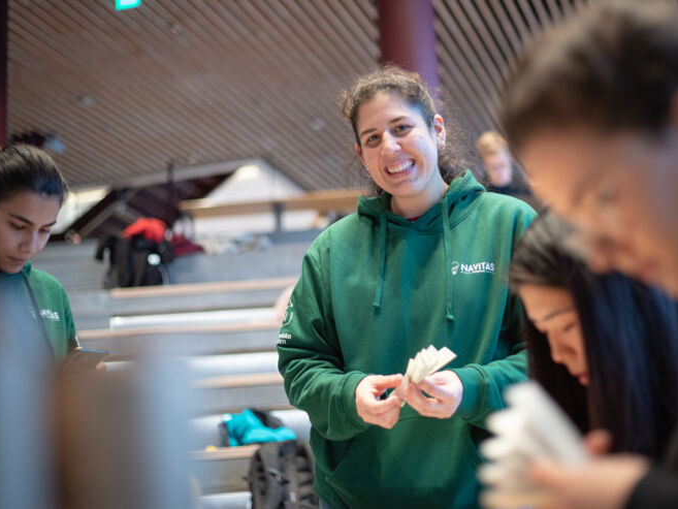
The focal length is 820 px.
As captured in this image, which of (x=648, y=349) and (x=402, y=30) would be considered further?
(x=402, y=30)

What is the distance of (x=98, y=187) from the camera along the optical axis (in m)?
12.6

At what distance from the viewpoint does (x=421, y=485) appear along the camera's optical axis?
163 cm

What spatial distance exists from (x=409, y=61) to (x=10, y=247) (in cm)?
480

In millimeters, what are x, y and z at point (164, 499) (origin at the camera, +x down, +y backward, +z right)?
(197, -664, -140)

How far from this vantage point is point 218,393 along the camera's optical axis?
3.89 m

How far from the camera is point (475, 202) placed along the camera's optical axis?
6.06ft

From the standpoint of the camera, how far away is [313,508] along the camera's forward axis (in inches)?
109

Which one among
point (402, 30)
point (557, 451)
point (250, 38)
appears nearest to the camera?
point (557, 451)

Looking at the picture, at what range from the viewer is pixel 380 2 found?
668cm

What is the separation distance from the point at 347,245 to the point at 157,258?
452 centimetres

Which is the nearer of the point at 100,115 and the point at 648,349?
the point at 648,349

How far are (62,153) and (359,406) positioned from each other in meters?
10.3

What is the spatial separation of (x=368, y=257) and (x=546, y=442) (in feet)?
3.89

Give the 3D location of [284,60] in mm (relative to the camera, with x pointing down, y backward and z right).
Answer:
(-2101, -8919, -592)

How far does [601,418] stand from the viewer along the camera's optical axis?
1026mm

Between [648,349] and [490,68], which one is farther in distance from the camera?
[490,68]

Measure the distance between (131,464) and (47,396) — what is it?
0.28 ft

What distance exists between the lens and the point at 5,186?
202 centimetres

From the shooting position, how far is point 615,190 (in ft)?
2.30

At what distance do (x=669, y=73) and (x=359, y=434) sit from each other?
1183mm

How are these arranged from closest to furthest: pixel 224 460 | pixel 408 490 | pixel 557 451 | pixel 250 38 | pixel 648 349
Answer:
1. pixel 557 451
2. pixel 648 349
3. pixel 408 490
4. pixel 224 460
5. pixel 250 38

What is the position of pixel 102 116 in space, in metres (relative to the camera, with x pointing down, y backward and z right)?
(-1.69, -10.09, -2.88)
